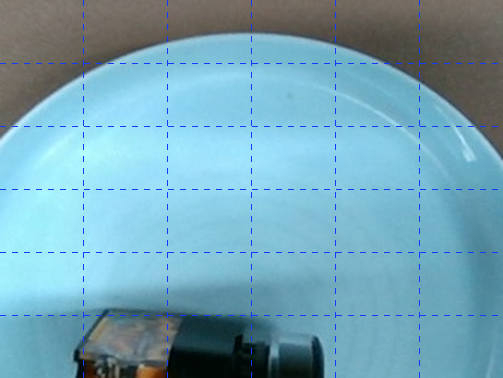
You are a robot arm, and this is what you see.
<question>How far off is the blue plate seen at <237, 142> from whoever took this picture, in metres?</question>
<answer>It's about 0.203 m away.</answer>
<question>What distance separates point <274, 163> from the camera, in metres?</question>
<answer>Maybe 0.206 m.</answer>
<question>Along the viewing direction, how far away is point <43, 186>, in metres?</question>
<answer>Somewhere near 0.198 m.</answer>
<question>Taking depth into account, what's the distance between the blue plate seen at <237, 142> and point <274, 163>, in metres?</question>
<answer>0.013 m</answer>
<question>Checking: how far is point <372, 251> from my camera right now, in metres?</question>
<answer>Point <372, 251> sits about 0.215 m away.</answer>
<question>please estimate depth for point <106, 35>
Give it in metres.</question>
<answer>0.199 m.</answer>
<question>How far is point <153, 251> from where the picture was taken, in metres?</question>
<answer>Looks like 0.209 m.</answer>
